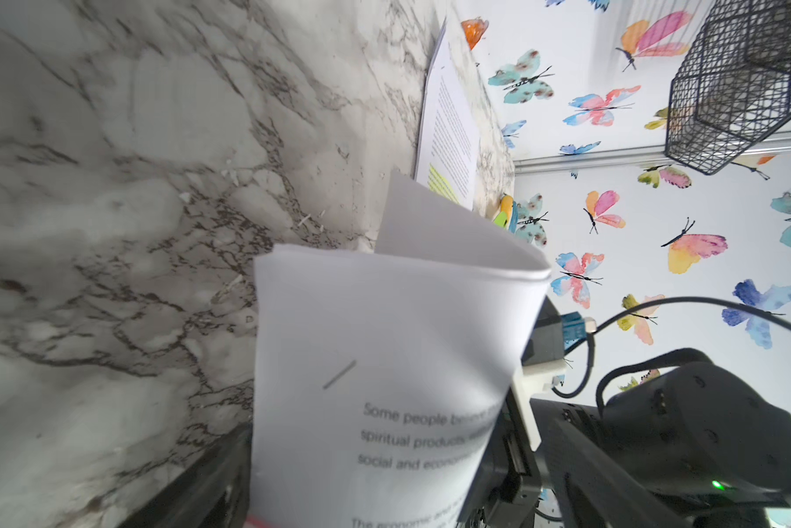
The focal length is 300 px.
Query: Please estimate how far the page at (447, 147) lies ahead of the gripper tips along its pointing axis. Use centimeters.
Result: Approx. 31.8 cm
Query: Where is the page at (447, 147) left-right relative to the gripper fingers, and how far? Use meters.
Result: 0.061 m right
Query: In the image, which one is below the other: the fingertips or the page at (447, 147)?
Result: The fingertips
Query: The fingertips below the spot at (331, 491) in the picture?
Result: No
